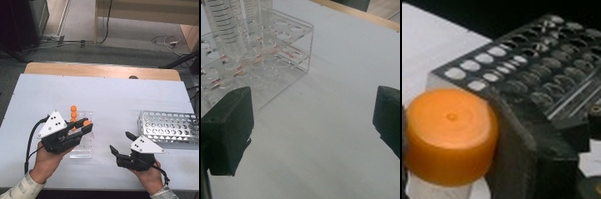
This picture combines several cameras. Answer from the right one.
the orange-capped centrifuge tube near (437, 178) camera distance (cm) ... 9.5
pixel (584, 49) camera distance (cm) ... 47.0
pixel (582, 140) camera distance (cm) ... 25.1
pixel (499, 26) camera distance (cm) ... 126.3
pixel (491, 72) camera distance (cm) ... 38.1
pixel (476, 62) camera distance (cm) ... 39.0
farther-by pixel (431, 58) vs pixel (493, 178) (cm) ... 43.0
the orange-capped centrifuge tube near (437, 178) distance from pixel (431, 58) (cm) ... 44.9
